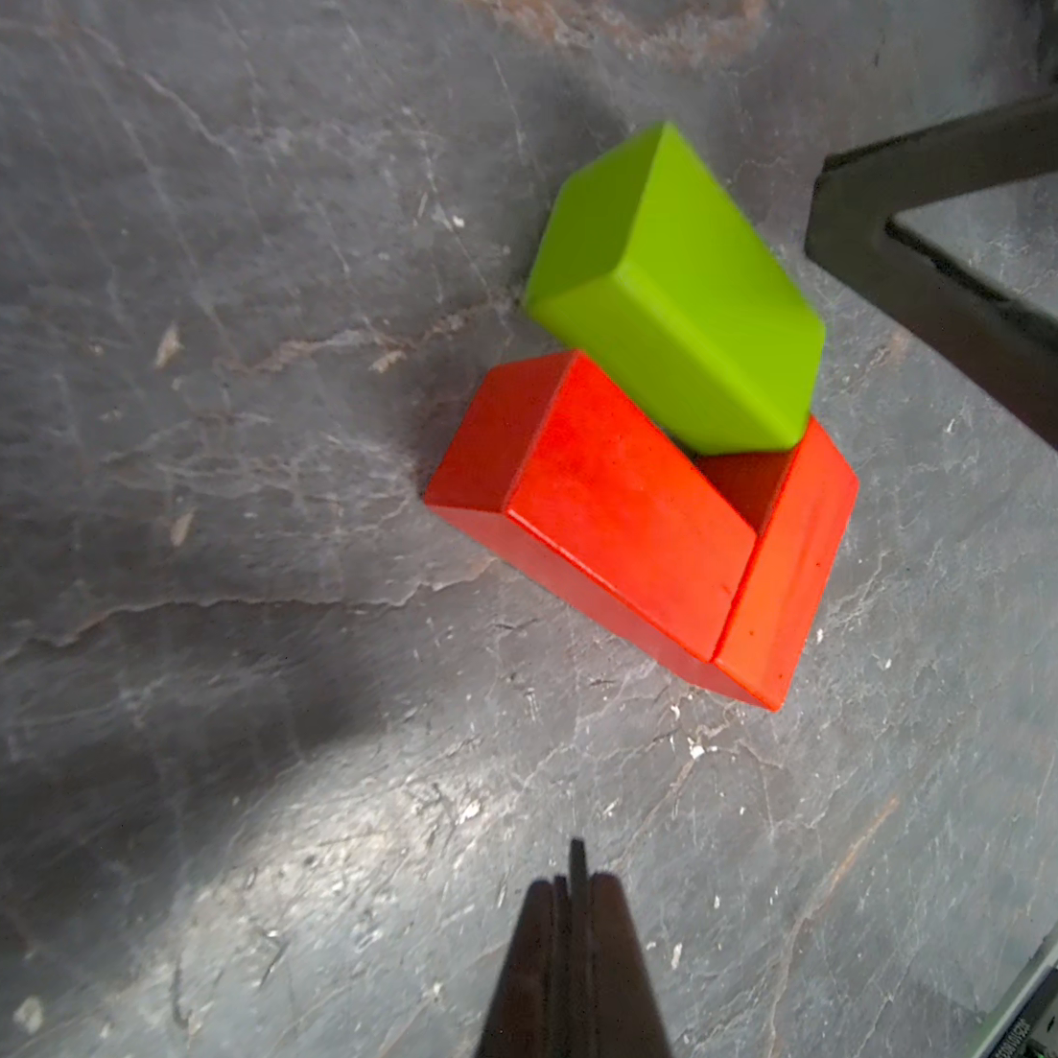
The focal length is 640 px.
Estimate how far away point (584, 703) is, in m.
0.149
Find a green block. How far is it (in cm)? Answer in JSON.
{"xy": [661, 288], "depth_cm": 11.2}
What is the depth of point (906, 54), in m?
0.212
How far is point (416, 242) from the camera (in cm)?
11.4
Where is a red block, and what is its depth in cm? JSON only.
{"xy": [565, 483], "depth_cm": 10.3}
